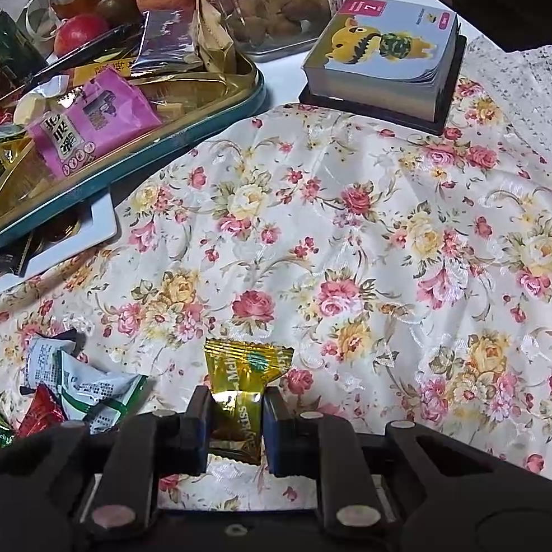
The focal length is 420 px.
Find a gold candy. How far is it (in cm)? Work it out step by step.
Location: (242, 368)
Edge pixels: (234, 459), (249, 343)
Apparent size = sqrt((249 - 234)^2 + (459 - 343)^2) = 117 px
Actual size ≈ 4.0 cm
Distance = focal length * actual size / apparent size = 420 * 4.0 / 117 = 14.4 cm
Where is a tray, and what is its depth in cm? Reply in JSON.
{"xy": [27, 196], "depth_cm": 32.6}
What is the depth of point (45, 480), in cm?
6.3
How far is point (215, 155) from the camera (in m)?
0.31
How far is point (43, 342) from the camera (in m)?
0.29
